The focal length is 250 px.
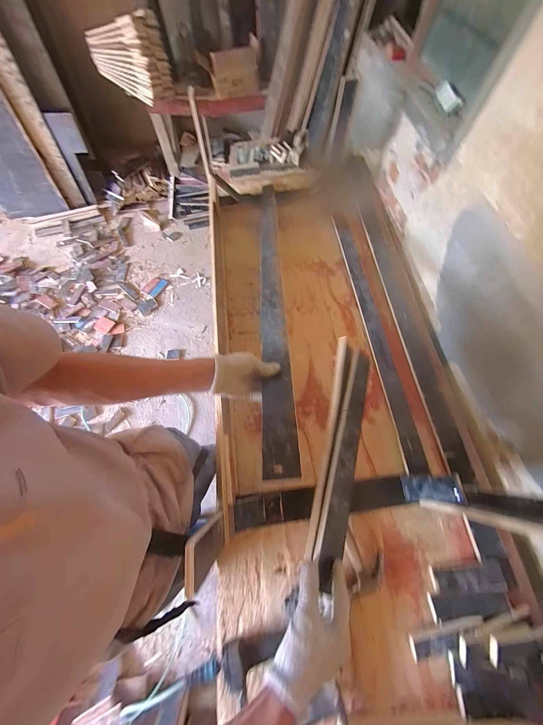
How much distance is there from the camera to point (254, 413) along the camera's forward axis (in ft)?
2.71

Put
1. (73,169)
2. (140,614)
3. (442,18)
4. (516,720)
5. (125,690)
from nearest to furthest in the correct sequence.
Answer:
(140,614) < (516,720) < (442,18) < (125,690) < (73,169)

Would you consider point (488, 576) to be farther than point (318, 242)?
No

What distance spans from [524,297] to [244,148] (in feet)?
4.94

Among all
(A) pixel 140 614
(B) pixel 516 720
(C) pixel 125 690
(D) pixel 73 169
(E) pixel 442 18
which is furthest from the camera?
(D) pixel 73 169

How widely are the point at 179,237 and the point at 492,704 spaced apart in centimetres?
264.6

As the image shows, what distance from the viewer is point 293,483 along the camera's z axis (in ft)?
2.40

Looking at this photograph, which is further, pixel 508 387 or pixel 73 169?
pixel 73 169

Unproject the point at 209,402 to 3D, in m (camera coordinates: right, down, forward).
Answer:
(-0.379, 0.245, 1.517)

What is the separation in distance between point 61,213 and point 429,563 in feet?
10.05

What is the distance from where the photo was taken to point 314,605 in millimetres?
350

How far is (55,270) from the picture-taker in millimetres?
1879

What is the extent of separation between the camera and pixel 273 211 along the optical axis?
98.4 centimetres

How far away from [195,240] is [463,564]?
2.36 meters

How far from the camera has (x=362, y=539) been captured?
0.67m

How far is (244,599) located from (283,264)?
1.15 metres

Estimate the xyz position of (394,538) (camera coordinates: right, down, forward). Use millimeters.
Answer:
(332, 476, 673)

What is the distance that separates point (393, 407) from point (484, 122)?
822 mm

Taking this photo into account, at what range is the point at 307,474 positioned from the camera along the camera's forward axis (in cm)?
72.5

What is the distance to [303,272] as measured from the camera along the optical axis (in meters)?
1.05

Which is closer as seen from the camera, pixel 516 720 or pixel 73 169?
pixel 516 720

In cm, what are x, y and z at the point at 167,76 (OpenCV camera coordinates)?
(-65.1, -178.3, 155.1)

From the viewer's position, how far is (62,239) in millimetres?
1946
